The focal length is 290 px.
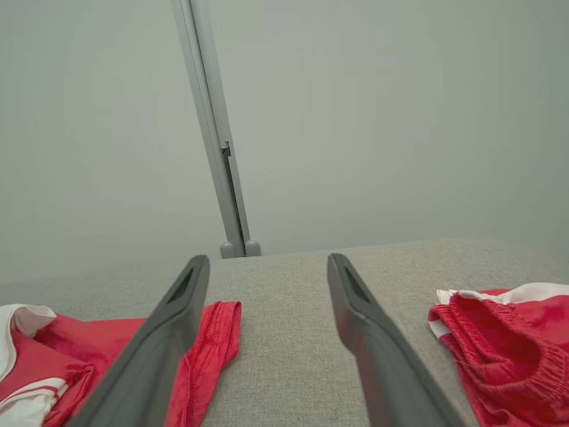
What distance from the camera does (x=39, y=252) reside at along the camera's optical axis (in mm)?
805

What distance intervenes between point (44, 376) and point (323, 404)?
237 mm

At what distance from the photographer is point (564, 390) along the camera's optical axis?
0.171m

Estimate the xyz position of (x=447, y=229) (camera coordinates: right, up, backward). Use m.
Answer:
(0.420, -0.043, -0.782)

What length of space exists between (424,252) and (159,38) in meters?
0.675

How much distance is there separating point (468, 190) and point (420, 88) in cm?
27.6

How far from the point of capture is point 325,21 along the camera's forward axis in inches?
24.65

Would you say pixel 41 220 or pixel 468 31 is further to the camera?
pixel 41 220

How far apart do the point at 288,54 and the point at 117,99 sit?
405 mm

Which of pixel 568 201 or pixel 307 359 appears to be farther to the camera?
pixel 568 201

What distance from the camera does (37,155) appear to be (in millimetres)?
709

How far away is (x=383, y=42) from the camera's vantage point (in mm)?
640

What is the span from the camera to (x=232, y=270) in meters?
0.417

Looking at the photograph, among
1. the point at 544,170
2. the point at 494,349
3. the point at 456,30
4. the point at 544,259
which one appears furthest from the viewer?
the point at 544,170

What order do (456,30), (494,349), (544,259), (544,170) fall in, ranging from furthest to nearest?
(544,170) → (456,30) → (544,259) → (494,349)

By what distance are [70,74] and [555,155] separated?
3.762 ft

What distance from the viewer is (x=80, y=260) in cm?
81.4

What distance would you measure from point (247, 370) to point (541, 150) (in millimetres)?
835

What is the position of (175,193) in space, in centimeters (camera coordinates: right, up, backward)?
(-28.8, 5.4, -74.8)

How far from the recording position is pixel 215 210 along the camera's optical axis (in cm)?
76.6

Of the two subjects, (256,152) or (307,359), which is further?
(256,152)

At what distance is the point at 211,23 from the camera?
0.627m

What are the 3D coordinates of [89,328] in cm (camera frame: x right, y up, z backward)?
(-20.4, -12.0, -28.0)
